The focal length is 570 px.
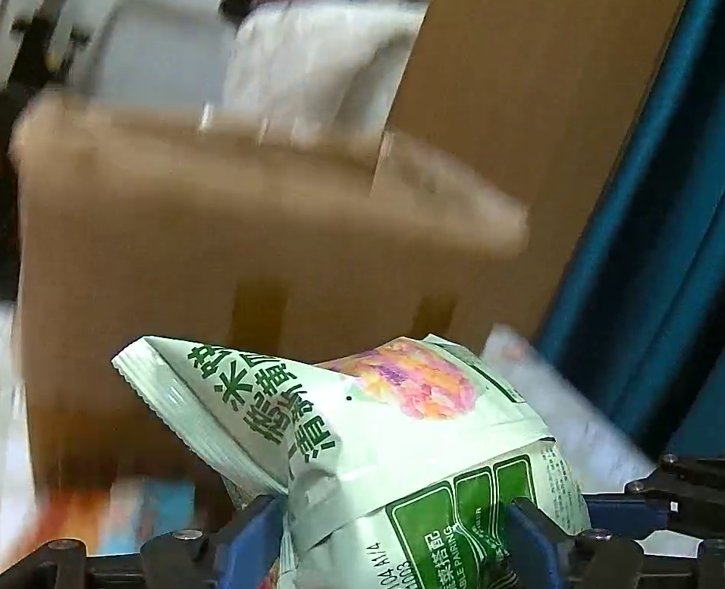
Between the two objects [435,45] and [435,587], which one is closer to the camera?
[435,587]

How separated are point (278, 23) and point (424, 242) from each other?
0.74 meters

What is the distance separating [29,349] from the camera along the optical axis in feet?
0.77

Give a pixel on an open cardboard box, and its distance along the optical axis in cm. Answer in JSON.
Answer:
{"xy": [251, 241], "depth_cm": 24.7}

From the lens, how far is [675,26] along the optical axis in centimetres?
61.1

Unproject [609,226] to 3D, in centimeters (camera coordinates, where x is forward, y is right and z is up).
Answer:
(69.5, 32.2, 9.7)

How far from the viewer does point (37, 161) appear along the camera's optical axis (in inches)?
8.34

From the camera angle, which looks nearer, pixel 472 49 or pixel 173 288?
pixel 173 288

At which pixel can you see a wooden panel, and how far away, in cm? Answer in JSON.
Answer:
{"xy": [554, 51], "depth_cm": 65.5}

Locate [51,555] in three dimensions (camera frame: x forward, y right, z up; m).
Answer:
(0.079, -0.054, -0.042)

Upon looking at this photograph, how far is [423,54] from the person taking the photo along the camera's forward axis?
684mm

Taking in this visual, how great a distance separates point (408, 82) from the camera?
0.70m

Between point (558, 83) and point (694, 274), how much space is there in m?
0.30

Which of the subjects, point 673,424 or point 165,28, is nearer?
point 673,424

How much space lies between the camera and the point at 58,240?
0.736 feet

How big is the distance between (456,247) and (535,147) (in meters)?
0.49

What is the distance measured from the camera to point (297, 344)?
275 mm

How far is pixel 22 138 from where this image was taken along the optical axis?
0.707 feet

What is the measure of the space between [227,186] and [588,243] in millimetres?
603
